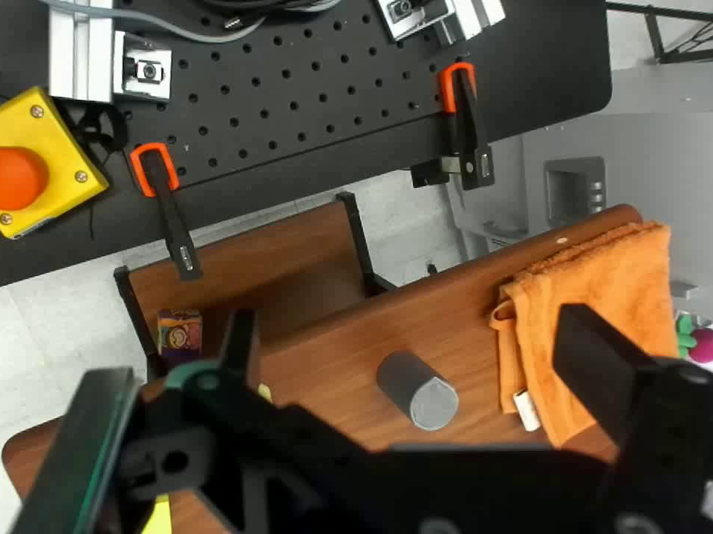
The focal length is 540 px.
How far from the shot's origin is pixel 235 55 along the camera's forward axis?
42.0 centimetres

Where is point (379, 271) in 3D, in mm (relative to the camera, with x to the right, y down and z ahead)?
(52, 10, 1301)

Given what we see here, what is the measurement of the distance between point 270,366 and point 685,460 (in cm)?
38.2

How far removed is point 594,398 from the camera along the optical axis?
0.481 feet

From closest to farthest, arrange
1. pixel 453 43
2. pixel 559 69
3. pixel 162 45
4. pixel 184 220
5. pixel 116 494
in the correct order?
pixel 116 494 < pixel 162 45 < pixel 184 220 < pixel 453 43 < pixel 559 69

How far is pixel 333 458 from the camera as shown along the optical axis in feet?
0.278

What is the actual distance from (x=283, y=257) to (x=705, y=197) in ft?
2.423

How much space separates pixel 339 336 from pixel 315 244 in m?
0.712

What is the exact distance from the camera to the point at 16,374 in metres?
1.051

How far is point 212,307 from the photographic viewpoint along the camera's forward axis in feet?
3.664

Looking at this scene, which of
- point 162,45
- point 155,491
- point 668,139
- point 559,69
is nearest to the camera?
point 155,491

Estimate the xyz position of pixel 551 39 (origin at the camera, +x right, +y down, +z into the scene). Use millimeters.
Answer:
(176, -207, 511)

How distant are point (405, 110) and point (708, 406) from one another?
0.402m

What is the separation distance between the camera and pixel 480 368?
1.715 ft

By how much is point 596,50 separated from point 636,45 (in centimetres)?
99.8

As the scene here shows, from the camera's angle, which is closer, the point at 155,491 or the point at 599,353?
the point at 155,491

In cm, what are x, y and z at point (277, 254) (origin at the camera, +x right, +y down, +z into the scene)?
(-16.8, -2.6, 114.0)

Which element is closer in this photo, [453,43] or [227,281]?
[453,43]

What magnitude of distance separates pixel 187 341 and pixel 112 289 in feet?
0.646

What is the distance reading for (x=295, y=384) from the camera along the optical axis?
1.506 ft

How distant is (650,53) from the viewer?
4.499 ft

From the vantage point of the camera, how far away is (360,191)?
123.8 centimetres

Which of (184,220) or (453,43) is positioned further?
(453,43)
